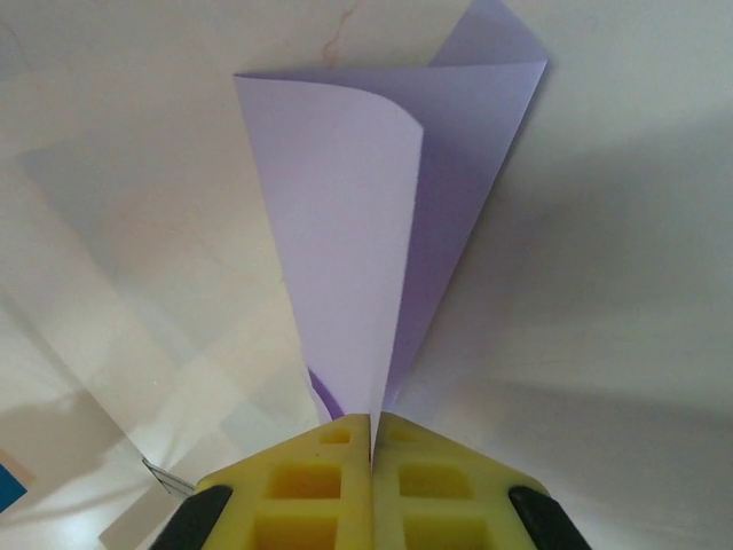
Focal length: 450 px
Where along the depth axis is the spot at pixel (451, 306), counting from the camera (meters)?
~0.118 m

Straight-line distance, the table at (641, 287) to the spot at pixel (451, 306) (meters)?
~0.045 m

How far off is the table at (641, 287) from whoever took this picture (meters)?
~0.085 m

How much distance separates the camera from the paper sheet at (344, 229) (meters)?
~0.122 m

